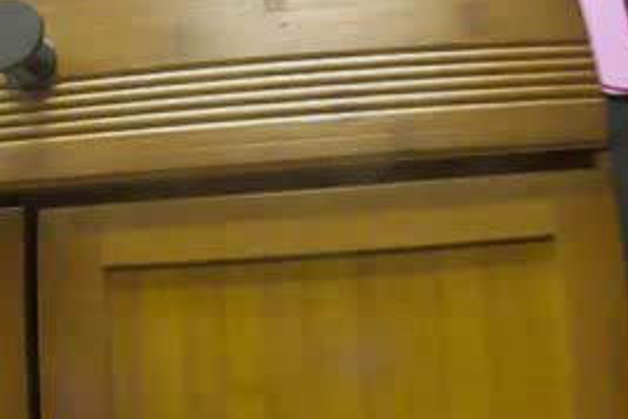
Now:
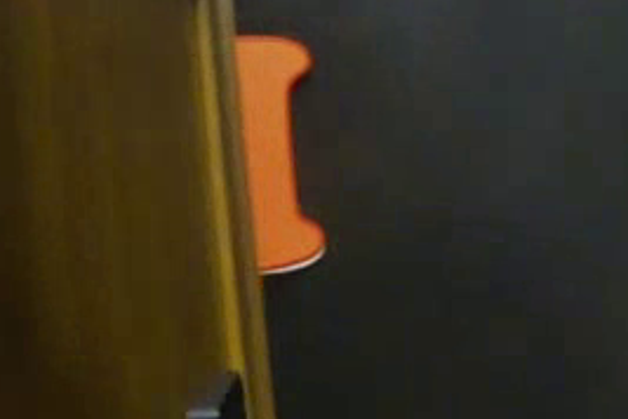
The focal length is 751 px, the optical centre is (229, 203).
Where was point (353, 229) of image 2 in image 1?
hidden
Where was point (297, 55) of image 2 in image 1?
hidden
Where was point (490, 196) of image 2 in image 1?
out of view
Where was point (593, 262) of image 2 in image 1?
out of view
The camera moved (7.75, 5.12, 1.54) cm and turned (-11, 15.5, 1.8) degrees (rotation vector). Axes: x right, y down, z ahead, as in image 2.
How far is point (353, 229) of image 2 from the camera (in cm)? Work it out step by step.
Match in image 1: hidden, so can't triangulate
Estimated depth ≈ 92.4 cm
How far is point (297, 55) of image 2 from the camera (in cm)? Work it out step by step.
Match in image 1: hidden, so can't triangulate
Estimated depth ≈ 91.9 cm
